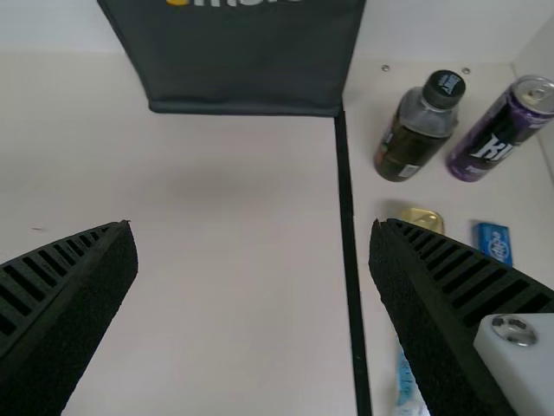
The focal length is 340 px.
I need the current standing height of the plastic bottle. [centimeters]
16.7 cm
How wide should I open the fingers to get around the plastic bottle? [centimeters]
6.5 cm
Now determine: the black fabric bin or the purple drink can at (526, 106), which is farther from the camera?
the black fabric bin
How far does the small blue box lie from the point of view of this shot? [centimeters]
43.2 cm
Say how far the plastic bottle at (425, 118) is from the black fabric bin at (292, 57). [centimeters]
18.7 cm
